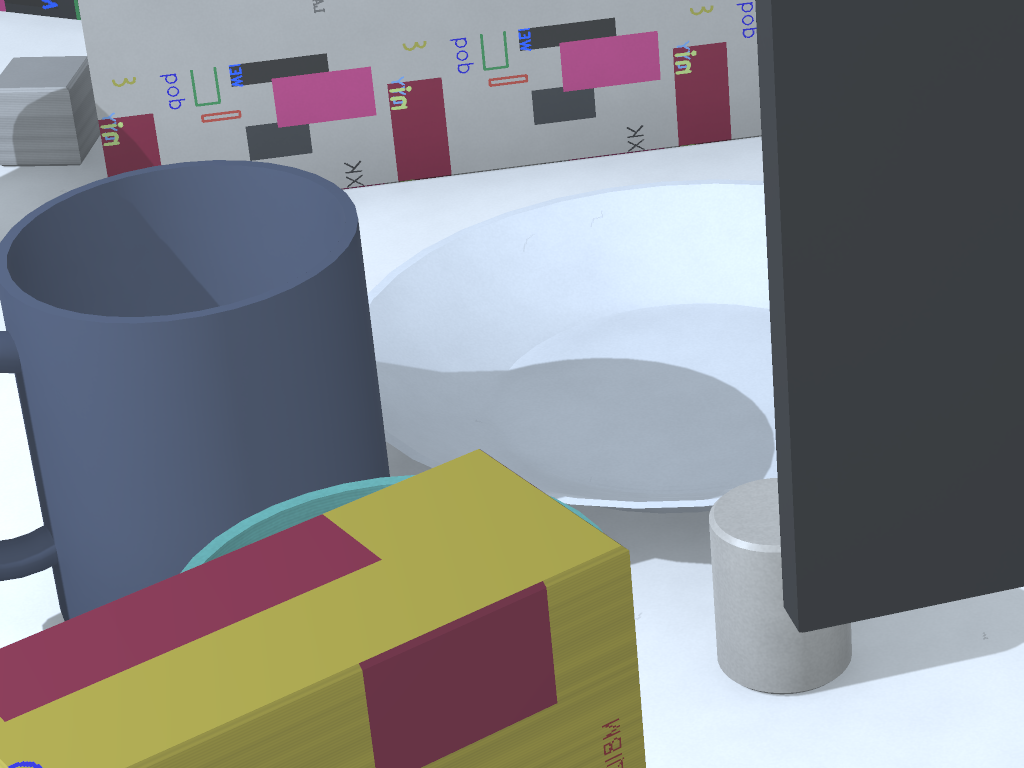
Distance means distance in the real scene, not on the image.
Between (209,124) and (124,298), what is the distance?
19.2 cm

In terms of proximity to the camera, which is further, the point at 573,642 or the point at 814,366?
the point at 814,366

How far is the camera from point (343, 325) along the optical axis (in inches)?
26.51

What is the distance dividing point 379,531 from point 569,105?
51.4cm

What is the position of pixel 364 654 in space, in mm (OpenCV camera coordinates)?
(-20, 38, 396)

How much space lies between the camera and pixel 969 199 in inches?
17.30

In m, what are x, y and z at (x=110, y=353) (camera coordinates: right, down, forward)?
(-0.092, -0.007, 0.651)

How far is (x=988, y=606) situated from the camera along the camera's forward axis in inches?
27.11

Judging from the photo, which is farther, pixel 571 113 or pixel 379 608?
pixel 571 113

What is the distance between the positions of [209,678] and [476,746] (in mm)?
42

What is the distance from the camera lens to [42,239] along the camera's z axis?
0.704 meters

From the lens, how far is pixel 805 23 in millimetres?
419

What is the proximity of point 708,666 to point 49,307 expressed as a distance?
17.6 cm

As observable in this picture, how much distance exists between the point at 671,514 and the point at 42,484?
0.162 metres

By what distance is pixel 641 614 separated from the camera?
0.698 meters

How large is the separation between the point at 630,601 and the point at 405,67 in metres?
0.512

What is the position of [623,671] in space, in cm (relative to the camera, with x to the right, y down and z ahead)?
(1.7, 4.3, 42.4)

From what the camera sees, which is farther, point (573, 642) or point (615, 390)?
point (615, 390)

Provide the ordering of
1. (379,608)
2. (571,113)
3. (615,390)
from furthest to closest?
(571,113) > (615,390) > (379,608)

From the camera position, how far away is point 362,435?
691 mm

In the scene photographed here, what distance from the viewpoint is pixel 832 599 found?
468mm

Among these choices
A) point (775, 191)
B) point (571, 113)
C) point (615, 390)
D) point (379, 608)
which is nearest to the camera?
point (379, 608)

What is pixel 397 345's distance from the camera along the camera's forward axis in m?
0.793
